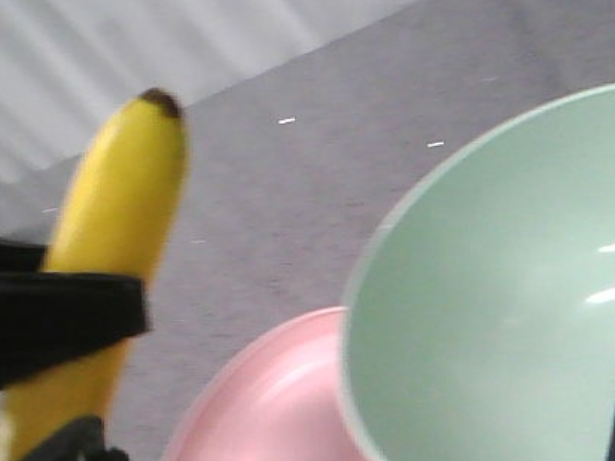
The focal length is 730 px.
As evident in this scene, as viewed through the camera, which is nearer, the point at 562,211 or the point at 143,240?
the point at 143,240

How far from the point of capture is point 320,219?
1.941ft

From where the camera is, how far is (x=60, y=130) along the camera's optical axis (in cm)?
115.0

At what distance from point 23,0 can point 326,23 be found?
400mm

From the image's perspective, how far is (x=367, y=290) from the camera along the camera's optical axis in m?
0.328

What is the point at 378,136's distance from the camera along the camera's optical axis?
63.2cm

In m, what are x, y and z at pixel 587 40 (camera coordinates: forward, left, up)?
(0.538, -0.206, 0.139)

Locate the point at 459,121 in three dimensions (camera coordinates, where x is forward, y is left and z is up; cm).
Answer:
(56.9, -11.8, 8.5)

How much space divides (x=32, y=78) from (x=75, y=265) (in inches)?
34.92

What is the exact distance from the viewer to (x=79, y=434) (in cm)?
10.5

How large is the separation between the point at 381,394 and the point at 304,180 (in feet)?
1.238

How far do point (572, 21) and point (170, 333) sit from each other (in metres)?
0.406

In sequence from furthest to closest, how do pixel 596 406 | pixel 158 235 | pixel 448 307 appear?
pixel 448 307, pixel 596 406, pixel 158 235

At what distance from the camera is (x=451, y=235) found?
1.146 feet

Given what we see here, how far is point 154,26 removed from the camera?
923mm

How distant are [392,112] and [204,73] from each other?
385 millimetres

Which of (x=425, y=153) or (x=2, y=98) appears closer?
(x=425, y=153)

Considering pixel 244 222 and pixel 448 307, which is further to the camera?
pixel 244 222

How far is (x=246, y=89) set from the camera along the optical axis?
91.4cm

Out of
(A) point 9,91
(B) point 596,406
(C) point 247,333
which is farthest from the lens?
(A) point 9,91

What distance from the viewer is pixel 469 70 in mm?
614

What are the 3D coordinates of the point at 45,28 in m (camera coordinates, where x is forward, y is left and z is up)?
(0.985, 0.336, 0.259)

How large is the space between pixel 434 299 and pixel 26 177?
1081 millimetres
